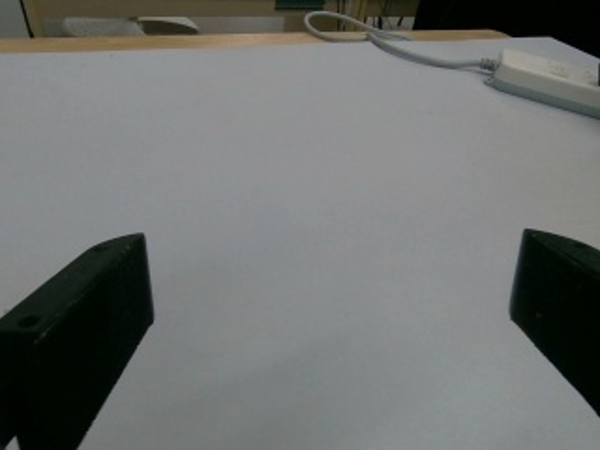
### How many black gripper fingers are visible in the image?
There are two black gripper fingers visible.

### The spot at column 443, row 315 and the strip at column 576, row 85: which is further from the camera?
The farther one is the strip at column 576, row 85.

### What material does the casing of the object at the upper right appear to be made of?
The casing appears to be made of plastic.

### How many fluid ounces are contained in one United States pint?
16 fluid ounces

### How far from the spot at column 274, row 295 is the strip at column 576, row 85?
Estimated: 0.422 metres.

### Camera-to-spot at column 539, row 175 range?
The depth is 0.332 metres.

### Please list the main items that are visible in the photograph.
Two black gripper fingers, white tabletop covering, power strip, cable

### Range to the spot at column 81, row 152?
Its depth is about 0.263 metres.

